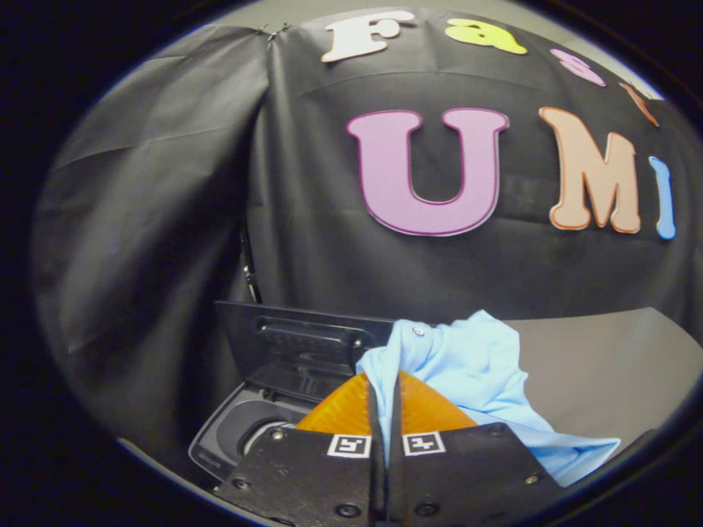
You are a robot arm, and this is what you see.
Input: Which of the surface at <277, 356> and the surface at <342, 182> is at the greater distance from the camera?
Output: The surface at <342, 182>.
Input: What depth does the camera see the surface at <513, 140> at?
Output: 32.5 cm.
Input: How far back from the lens is the surface at <349, 176>?
Output: 46.1 cm.
Input: Is the surface at <348, 134> more than 21 cm from where the picture was taken? Return a boolean.
Output: True
Input: Distance of the surface at <419, 148> from the lens?
Output: 40.2 cm.
Input: I'd like to know the distance between the surface at <348, 134> and the surface at <349, 176>.
Output: 10.8 cm.
Input: I want to know how far the surface at <521, 319> is from the camera.
Output: 42.7 cm.
